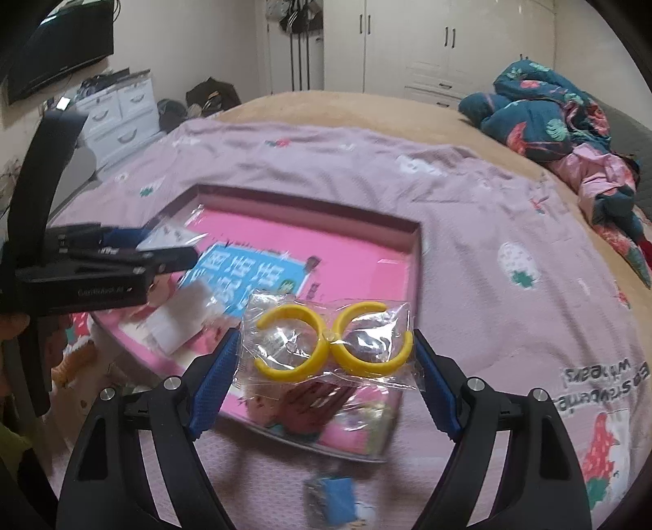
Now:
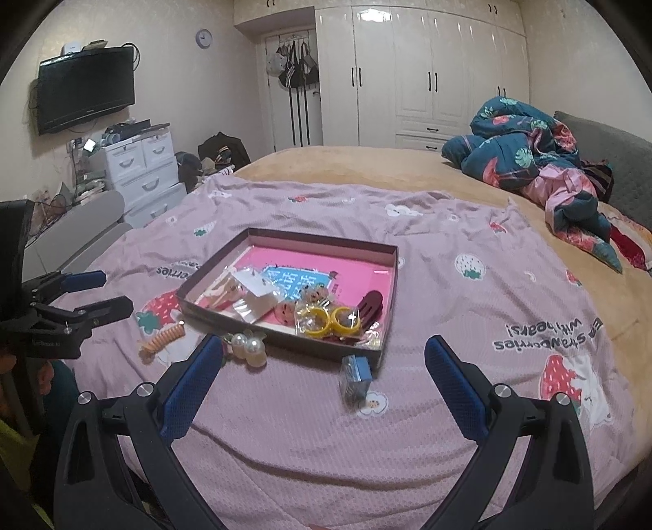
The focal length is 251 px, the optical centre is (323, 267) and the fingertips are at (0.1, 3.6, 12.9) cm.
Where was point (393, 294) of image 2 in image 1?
[414, 311]
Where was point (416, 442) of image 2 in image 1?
out of view
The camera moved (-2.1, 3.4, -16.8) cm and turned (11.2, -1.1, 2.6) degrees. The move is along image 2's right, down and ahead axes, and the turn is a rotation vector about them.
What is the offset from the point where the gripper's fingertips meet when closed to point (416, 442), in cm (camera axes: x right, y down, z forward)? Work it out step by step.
Match in image 1: out of view, so can't triangulate
Estimated depth ≈ 18.3 cm
Right of the camera ≈ 8.8 cm
Down from the camera ≈ 16.6 cm
From the fingertips = (right, down, depth) − fingertips = (8.8, 16.6, 18.3) − (0.1, 3.6, 12.9) = (8.7, 13.0, 5.4) cm
Between the fingers? no
